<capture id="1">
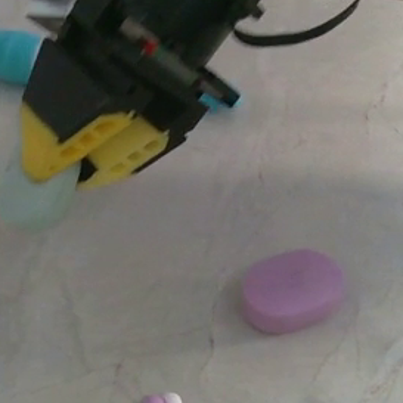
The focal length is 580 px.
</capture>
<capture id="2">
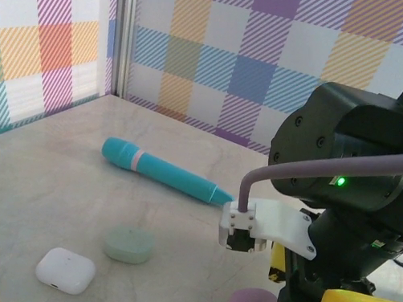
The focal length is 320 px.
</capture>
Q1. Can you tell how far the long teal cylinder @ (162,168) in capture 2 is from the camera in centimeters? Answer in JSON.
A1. {"estimate_cm": 50.7}

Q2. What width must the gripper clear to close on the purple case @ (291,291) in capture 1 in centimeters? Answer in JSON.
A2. {"estimate_cm": 6.1}

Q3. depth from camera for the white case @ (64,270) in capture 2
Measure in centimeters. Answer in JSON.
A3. {"estimate_cm": 33.4}

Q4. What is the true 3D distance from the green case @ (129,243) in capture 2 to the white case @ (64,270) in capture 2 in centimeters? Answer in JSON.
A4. {"estimate_cm": 8.0}

